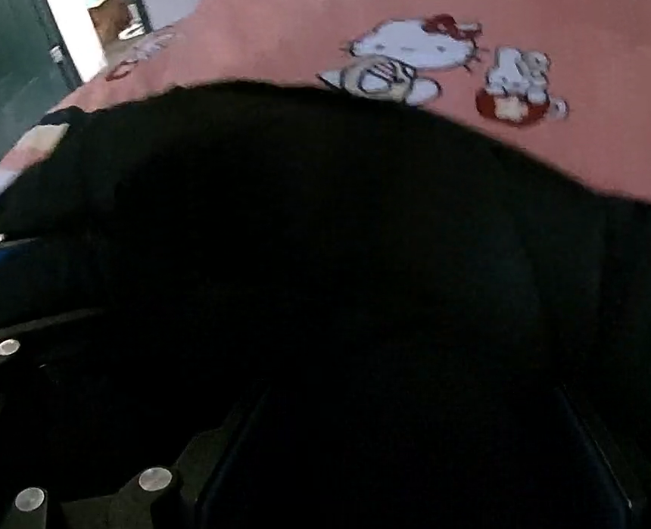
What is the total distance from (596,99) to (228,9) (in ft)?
1.98

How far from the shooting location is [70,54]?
1.73m

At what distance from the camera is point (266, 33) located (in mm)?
562

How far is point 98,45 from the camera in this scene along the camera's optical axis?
73.70 inches

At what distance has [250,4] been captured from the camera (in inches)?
26.94

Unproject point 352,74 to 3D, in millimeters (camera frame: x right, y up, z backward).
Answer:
(22, 190, -440)

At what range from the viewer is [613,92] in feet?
1.21

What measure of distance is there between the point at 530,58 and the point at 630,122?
5.64 inches

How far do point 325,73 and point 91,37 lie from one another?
1968 millimetres

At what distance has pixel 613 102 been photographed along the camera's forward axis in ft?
1.18

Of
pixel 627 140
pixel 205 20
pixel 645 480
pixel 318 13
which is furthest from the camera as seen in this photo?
pixel 205 20

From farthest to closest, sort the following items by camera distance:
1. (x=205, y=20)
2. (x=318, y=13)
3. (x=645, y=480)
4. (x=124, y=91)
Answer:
1. (x=205, y=20)
2. (x=318, y=13)
3. (x=124, y=91)
4. (x=645, y=480)

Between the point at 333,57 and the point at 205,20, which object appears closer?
the point at 333,57

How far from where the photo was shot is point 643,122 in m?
0.33

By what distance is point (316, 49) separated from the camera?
499mm

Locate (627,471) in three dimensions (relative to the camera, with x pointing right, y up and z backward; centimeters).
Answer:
(5.5, -4.0, -6.8)

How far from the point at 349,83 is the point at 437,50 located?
0.389 ft

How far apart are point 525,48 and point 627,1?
0.28 meters

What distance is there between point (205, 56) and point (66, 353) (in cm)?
50.6

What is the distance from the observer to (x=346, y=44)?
19.62 inches

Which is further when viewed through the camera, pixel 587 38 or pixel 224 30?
pixel 224 30

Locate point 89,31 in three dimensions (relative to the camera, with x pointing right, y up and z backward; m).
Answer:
(-1.156, 1.057, -1.785)

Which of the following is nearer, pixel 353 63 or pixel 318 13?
pixel 353 63
